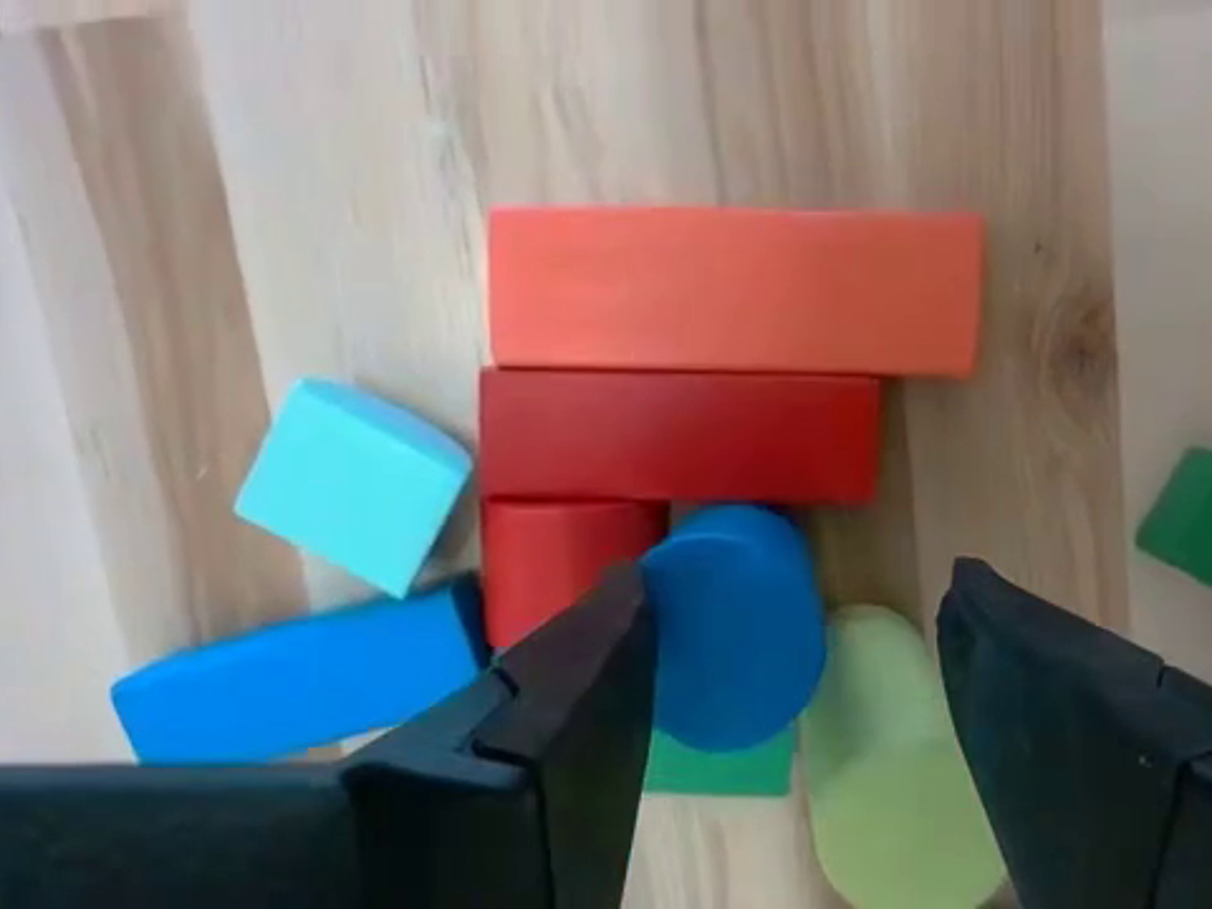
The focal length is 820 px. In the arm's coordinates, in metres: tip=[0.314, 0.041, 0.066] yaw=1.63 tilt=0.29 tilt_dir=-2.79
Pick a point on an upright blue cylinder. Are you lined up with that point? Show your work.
Upright blue cylinder: pixel (736, 622)
Spot straight below the gripper: (795, 602)
Error right in the image ~ -0.008 m
Error up in the image ~ -0.003 m
Image right, in the arm's axes = (cos(yaw), sin(yaw)) = (cos(1.63), sin(1.63)) = (-0.059, 0.998)
Image up, in the arm's axes = (-sin(yaw), cos(yaw)) = (-0.998, -0.059)
Move = error right * image right + error up * image up = -0.008 * (-0.059, 0.998) + (-0.003) * (-0.998, -0.059) = (0.003, -0.008) m
New position = tip + move = (0.314, 0.041) + (0.003, -0.008) = (0.317, 0.033) m
Distance to move = sqrt(0.003**2 + (-0.008)**2) = 0.009 m
Lined up (within 0.02 m)? 0.009 < 0.02, so yes
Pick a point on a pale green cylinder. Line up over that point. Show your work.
Pale green cylinder: pixel (895, 761)
Spot straight below the gripper: (795, 602)
Error right in the image ~ 0.014 m
Error up in the image ~ -0.023 m
Image right, in the arm's axes = (cos(yaw), sin(yaw)) = (cos(1.63), sin(1.63)) = (-0.059, 0.998)
Image up, in the arm's axes = (-sin(yaw), cos(yaw)) = (-0.998, -0.059)
Move = error right * image right + error up * image up = 0.014 * (-0.059, 0.998) + (-0.023) * (-0.998, -0.059) = (0.022, 0.015) m
New position = tip + move = (0.314, 0.041) + (0.022, 0.015) = (0.336, 0.056) m
Distance to move = sqrt(0.022**2 + 0.015**2) = 0.027 m
Lined up before moving (within 0.02 m)? 0.027 >= 0.02, so no
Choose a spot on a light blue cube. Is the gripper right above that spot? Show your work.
Light blue cube: pixel (354, 481)
Spot straight below the gripper: (795, 602)
Error right in the image ~ -0.082 m
Error up in the image ~ 0.013 m
Image right, in the arm's axes = (cos(yaw), sin(yaw)) = (cos(1.63), sin(1.63)) = (-0.059, 0.998)
Image up, in the arm's axes = (-sin(yaw), cos(yaw)) = (-0.998, -0.059)
Move = error right * image right + error up * image up = -0.082 * (-0.059, 0.998) + 0.013 * (-0.998, -0.059) = (-0.008, -0.083) m
New position = tip + move = (0.314, 0.041) + (-0.008, -0.083) = (0.306, -0.042) m
Distance to move = sqrt((-0.008)**2 + (-0.083)**2) = 0.083 m
Lined up (within 0.02 m)? 0.083 >= 0.02, so no
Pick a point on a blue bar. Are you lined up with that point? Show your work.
Blue bar: pixel (296, 675)
Spot straight below the gripper: (795, 602)
Error right in the image ~ -0.100 m
Error up in the image ~ -0.027 m
Image right, in the arm's axes = (cos(yaw), sin(yaw)) = (cos(1.63), sin(1.63)) = (-0.059, 0.998)
Image up, in the arm's axes = (-sin(yaw), cos(yaw)) = (-0.998, -0.059)
Move = error right * image right + error up * image up = -0.100 * (-0.059, 0.998) + (-0.027) * (-0.998, -0.059) = (0.033, -0.098) m
New position = tip + move = (0.314, 0.041) + (0.033, -0.098) = (0.347, -0.057) m
Distance to move = sqrt(0.033**2 + (-0.098)**2) = 0.103 m
Lined up (within 0.02 m)? 0.103 >= 0.02, so no
